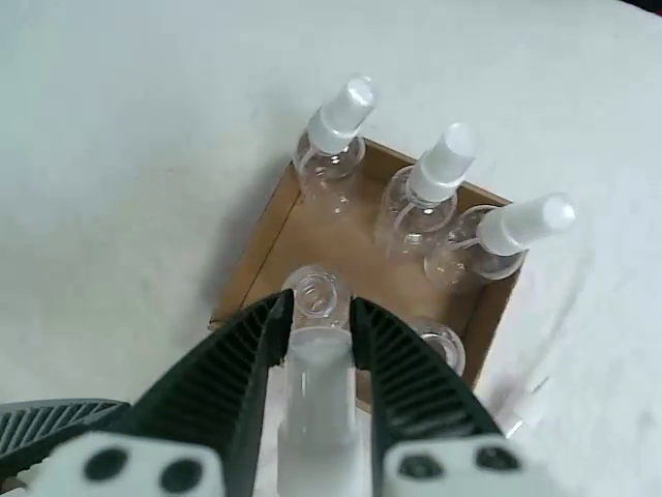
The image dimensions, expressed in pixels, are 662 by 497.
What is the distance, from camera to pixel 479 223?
0.26m

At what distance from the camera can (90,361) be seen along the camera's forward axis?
1.117 feet

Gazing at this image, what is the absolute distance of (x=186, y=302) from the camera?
1.158 ft

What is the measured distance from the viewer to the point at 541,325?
1.130 feet

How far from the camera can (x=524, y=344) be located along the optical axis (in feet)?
1.12

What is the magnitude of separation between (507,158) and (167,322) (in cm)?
29.5

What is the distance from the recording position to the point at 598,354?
0.34 meters

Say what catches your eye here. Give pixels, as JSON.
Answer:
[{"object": "uncapped bottle", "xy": [313, 295]}]

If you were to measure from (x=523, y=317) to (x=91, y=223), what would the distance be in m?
0.34

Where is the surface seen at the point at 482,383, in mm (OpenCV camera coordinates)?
(101, 95, 331)

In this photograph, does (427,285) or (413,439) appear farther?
(427,285)

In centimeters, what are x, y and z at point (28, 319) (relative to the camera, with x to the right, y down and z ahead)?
(-23.3, 5.3, 34.9)

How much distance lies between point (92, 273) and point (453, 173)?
0.934ft

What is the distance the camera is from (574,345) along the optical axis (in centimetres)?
34.3

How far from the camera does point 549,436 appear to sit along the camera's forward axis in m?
0.33

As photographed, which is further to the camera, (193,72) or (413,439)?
(193,72)

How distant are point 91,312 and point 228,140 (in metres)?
0.17
